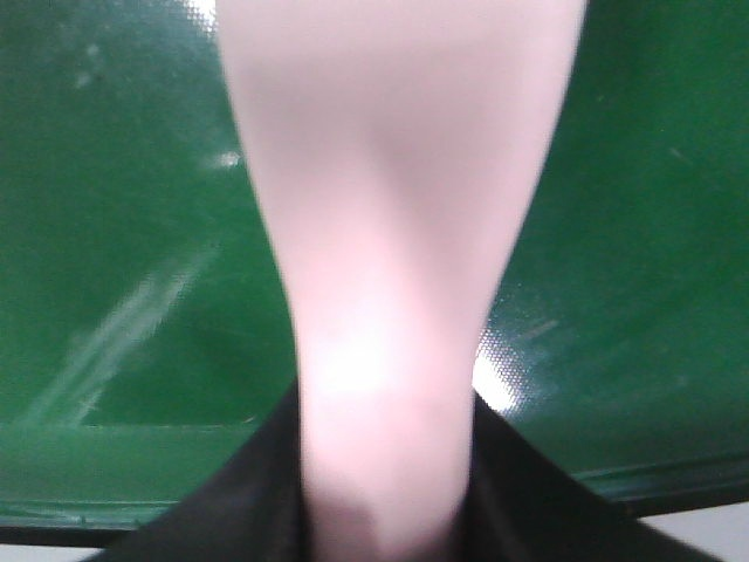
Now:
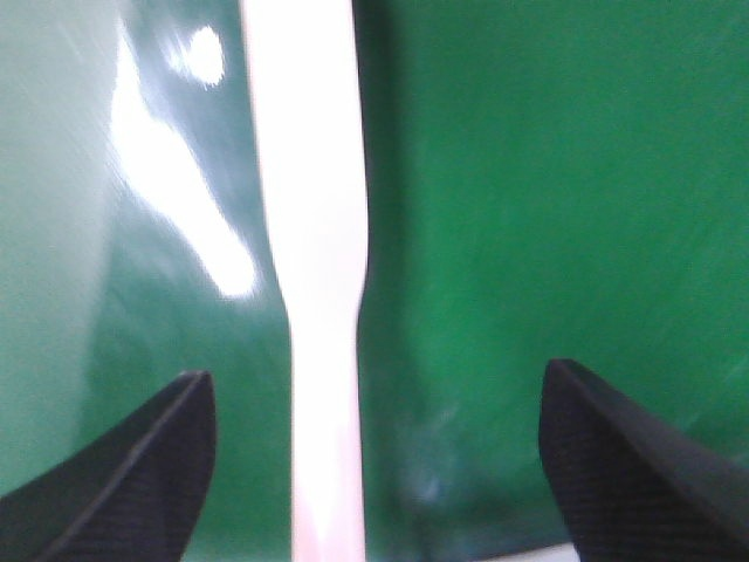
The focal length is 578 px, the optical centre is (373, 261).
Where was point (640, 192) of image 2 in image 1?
out of view
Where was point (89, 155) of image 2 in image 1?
out of view
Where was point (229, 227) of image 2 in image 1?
out of view
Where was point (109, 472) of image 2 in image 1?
on the gripper
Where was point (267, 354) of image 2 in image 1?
[229, 236]
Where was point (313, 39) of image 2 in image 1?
out of view
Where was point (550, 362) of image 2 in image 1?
moved
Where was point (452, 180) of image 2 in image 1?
out of view
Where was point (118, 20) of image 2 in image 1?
out of view
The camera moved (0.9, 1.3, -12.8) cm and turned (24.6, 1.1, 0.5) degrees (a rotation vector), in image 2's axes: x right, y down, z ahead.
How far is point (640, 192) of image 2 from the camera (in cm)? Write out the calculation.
Match in image 1: out of view, so can't triangulate
Depth by eye ≈ 26.3 cm
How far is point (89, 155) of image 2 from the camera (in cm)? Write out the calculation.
Match in image 1: out of view, so can't triangulate
Depth by eye ≈ 25.9 cm
